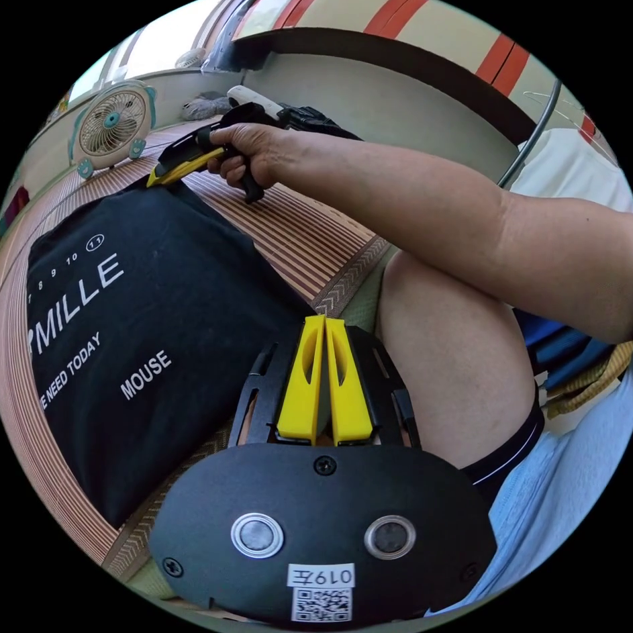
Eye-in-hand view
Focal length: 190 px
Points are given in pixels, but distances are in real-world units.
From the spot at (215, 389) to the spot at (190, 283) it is four inches.
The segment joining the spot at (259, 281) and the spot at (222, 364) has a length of four inches.
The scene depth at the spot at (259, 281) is eight inches.
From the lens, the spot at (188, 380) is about five inches away.
